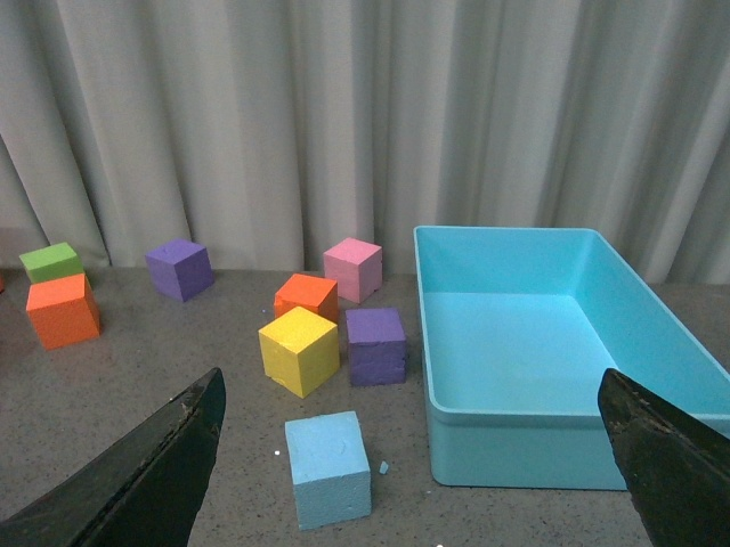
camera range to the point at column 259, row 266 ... 713 mm.
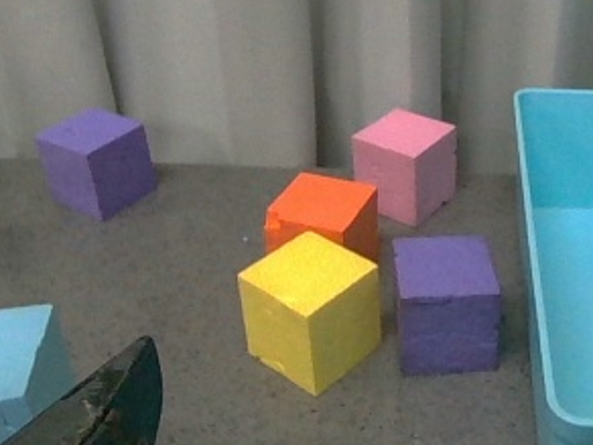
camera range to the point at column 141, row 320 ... 560 mm.
